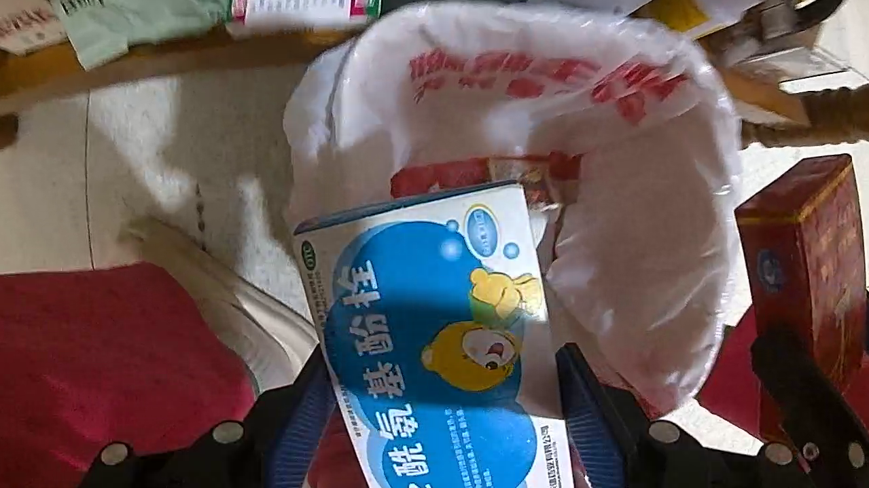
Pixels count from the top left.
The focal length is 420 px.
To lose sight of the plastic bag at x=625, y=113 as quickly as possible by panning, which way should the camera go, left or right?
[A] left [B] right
A
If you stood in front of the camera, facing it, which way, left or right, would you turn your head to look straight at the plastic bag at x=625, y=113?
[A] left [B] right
A
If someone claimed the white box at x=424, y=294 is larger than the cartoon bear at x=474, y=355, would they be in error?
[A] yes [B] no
B
